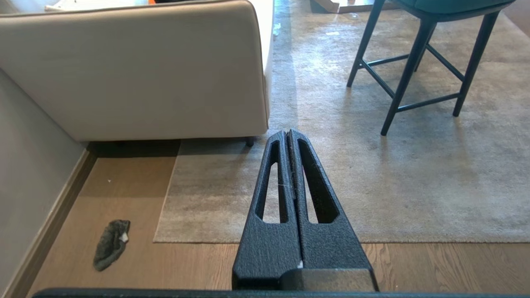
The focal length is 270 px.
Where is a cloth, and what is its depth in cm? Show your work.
Pixel: (111, 244)
Endpoints: (99, 240), (124, 250)
Size in pixels = √((124 - 99)² + (250 - 240)²) = 27 px
Actual size ≈ 10.4 cm
Distance = focal length × actual size / size in pixels = 270 × 10.4 / 27 = 104.0 cm
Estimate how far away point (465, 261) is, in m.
0.890
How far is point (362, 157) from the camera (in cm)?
115.4
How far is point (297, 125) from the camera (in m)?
1.275
